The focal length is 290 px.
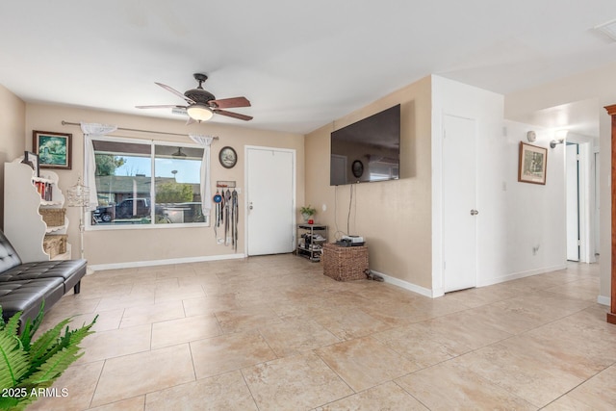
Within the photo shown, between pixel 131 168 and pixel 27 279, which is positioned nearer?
pixel 27 279

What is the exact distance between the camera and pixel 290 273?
170 inches

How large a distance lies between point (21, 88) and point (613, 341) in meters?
6.60

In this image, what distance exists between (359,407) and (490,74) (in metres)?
3.49

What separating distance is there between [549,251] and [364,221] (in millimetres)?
2834

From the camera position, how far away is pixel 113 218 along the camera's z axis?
4699 mm

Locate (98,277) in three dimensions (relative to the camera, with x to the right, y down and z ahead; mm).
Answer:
(-2924, 1008, 4066)

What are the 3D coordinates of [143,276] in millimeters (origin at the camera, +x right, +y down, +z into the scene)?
(-2328, 1010, 4129)

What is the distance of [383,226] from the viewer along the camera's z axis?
13.1 feet

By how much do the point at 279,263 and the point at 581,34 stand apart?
14.9 ft

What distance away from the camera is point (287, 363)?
1902 mm

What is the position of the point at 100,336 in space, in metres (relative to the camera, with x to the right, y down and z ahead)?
(-1.63, 1.03, 2.29)

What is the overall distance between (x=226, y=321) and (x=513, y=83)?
411 cm

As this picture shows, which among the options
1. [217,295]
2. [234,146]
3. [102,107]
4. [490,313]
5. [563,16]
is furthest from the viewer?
[234,146]

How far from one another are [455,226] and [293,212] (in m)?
3.38

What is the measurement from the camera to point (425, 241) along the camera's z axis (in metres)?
3.33

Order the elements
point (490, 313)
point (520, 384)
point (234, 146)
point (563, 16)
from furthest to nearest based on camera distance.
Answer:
point (234, 146) > point (490, 313) > point (563, 16) > point (520, 384)

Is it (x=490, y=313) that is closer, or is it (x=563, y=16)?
(x=563, y=16)

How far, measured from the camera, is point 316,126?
5.54m

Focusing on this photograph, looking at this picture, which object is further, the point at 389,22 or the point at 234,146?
the point at 234,146

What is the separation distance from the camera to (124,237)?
4727 millimetres

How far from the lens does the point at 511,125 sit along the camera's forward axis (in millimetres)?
3967

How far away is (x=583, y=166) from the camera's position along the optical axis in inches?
201
